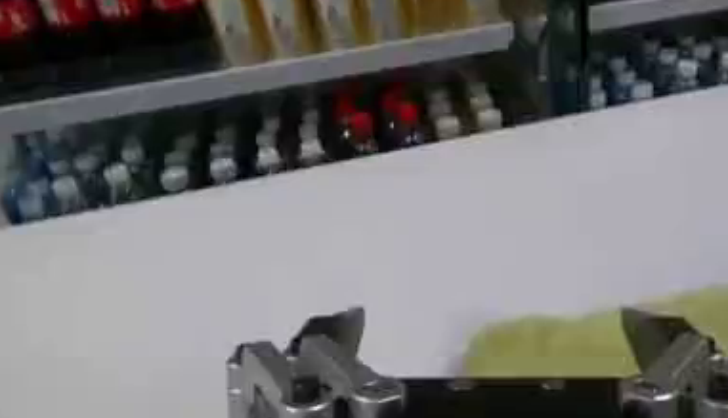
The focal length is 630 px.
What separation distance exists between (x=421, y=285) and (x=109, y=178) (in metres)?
0.805

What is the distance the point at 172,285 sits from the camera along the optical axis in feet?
1.218

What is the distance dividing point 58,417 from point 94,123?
38.53 inches

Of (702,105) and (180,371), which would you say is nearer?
(180,371)

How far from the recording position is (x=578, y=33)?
0.846 metres

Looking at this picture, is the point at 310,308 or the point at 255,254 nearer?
the point at 310,308

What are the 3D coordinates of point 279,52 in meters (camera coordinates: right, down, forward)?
(-0.121, -0.232, 0.945)

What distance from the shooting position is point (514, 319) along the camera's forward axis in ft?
0.962

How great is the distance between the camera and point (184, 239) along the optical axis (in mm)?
412

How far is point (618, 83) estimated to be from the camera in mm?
1059

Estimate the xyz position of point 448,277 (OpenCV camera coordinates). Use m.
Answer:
(0.045, 0.036, 0.329)

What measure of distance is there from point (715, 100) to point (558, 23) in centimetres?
43.2

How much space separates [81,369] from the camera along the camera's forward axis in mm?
326

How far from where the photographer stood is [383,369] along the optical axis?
28.4cm

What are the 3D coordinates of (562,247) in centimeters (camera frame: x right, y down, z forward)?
(10.8, 2.1, 33.2)

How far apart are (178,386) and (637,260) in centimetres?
22.8

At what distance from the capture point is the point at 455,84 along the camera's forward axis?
1.150m

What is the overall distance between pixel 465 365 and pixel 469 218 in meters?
0.116

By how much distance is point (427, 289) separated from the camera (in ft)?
1.067

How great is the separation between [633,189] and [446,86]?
81.4cm

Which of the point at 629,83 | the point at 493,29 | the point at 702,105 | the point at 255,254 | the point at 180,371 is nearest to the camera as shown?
the point at 180,371

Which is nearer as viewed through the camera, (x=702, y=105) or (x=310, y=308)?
(x=310, y=308)

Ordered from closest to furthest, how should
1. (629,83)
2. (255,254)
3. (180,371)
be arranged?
1. (180,371)
2. (255,254)
3. (629,83)
